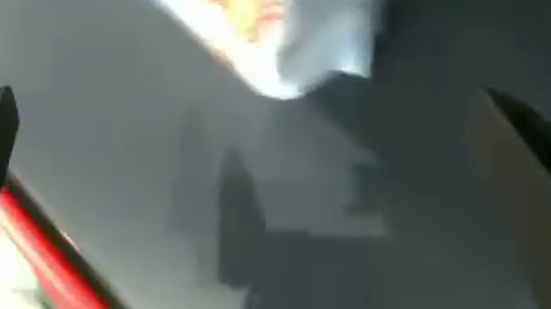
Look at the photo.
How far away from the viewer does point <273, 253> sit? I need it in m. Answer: 0.29 metres.
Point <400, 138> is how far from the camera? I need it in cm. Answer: 31 centimetres.
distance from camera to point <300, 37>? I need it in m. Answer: 0.26 metres.
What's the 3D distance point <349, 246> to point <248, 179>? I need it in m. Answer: 0.06 metres.
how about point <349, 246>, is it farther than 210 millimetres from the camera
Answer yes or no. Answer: Yes.
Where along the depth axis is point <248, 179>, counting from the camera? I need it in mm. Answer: 300 millimetres.
